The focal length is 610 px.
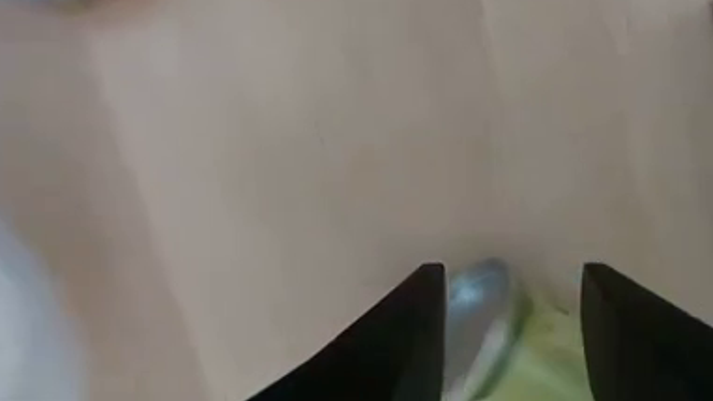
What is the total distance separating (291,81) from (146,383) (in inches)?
4.91

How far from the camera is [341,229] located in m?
0.237

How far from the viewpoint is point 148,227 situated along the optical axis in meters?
0.235

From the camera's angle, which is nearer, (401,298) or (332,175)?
(401,298)

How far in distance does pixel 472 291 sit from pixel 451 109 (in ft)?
0.228

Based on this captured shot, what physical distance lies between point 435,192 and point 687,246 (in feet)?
0.368

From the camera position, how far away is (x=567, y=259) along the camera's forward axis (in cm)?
24.0

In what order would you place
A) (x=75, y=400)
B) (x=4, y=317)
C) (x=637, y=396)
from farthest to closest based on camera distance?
(x=75, y=400) → (x=4, y=317) → (x=637, y=396)

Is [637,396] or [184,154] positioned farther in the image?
[184,154]

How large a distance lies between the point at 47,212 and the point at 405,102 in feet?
0.437

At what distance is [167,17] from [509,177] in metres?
0.139

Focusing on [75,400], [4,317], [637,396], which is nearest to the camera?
[637,396]

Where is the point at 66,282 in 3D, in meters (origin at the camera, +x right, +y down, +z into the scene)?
(-0.102, 0.029, 0.237)

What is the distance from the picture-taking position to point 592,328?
0.093 metres

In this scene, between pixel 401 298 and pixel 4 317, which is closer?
pixel 401 298

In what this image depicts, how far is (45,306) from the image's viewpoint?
0.206m

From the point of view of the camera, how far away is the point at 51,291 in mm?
237

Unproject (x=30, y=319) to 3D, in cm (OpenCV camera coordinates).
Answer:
(-10.3, 3.8, 21.4)

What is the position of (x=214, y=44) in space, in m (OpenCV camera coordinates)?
(-0.050, -0.056, 0.227)

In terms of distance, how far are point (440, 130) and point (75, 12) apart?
0.441 feet

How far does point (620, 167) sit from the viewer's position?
23.5cm

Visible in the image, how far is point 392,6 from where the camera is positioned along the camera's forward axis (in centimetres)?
22.6

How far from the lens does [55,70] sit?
0.227 meters
